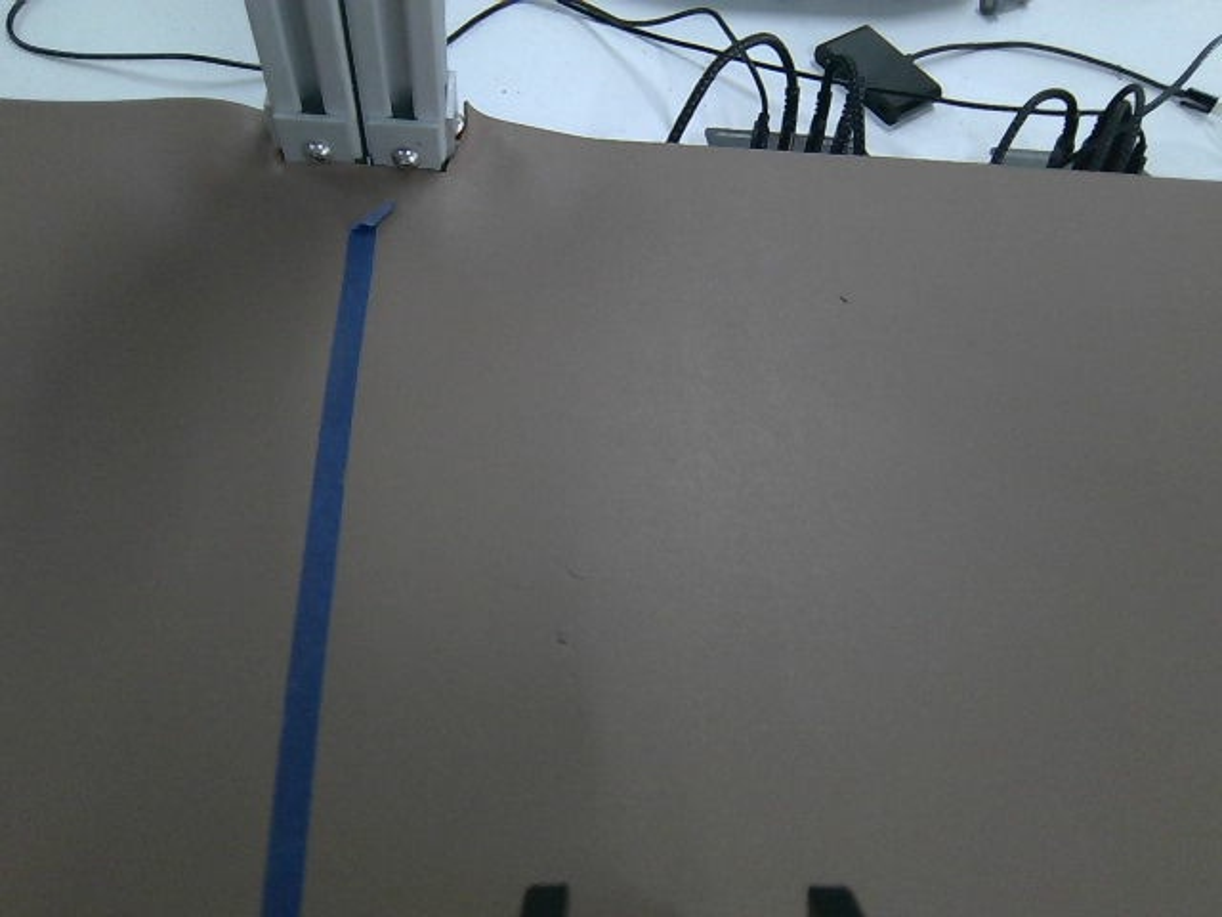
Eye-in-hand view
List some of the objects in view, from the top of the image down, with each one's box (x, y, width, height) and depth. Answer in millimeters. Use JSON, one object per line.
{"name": "black cable", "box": [666, 32, 134, 119], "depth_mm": 403}
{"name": "black cable", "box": [991, 88, 88, 80], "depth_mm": 485}
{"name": "blue tape strip", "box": [262, 203, 131, 714], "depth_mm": 229}

